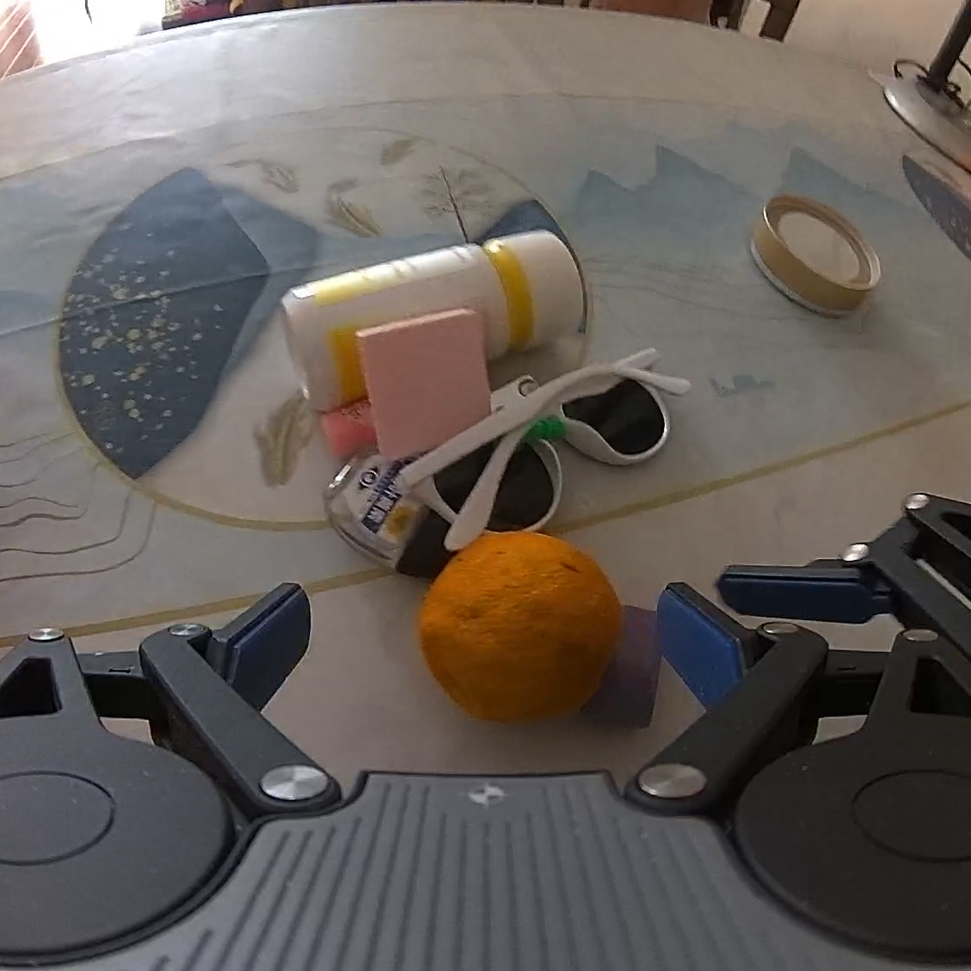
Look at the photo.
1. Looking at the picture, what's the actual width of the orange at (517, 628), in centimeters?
Around 5 cm across.
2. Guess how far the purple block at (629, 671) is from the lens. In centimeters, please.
Somewhere near 18 cm.
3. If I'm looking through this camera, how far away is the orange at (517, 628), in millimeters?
Maybe 150 mm.
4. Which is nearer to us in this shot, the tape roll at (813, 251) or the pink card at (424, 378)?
The pink card is closer to the camera.
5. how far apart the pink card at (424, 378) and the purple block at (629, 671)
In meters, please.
Best guess: 0.11 m.
